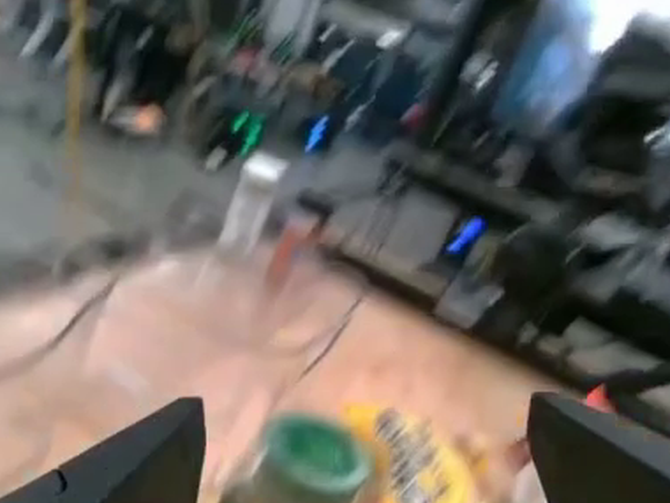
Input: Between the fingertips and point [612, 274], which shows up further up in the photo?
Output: point [612, 274]
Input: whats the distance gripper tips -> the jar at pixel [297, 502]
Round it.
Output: 11 cm
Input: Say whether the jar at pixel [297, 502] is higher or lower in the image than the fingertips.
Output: lower
